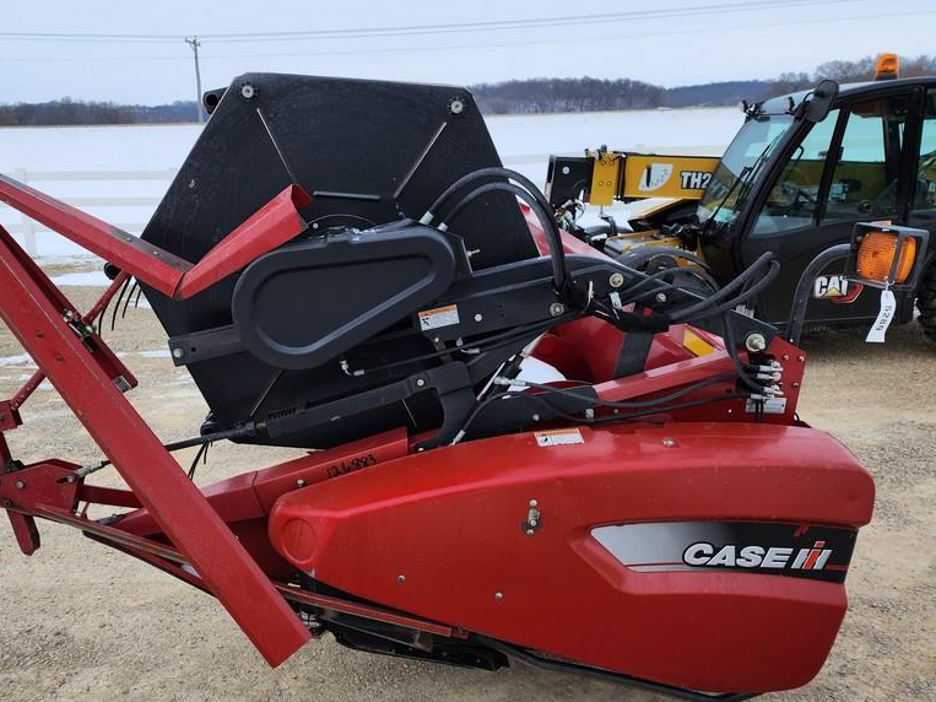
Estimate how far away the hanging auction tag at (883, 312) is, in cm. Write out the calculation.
Edges: (891, 289), (873, 343)
Physical size ≈ 15.5 cm
Size in the image = √((891 − 873)² + (343 − 289)²) = 57 px
Focal length ≈ 770 px
Depth = focal length × physical size ÷ size in the image = 770 × 15.5 ÷ 57 = 209.4 cm
